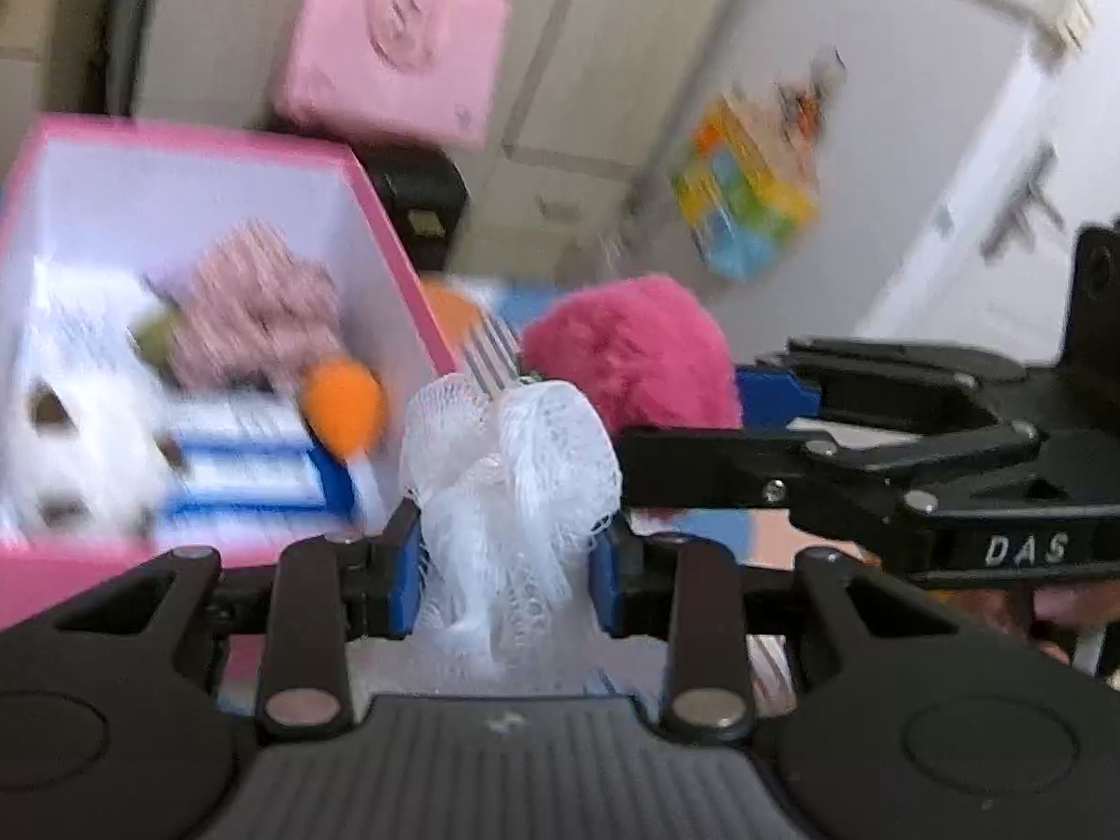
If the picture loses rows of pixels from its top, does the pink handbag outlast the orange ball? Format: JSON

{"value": "no"}

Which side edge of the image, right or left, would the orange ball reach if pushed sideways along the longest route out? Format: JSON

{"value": "right"}

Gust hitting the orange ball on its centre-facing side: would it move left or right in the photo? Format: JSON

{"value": "left"}

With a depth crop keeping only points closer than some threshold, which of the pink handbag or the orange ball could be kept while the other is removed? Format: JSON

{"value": "the orange ball"}

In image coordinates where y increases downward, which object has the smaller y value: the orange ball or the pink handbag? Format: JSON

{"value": "the pink handbag"}

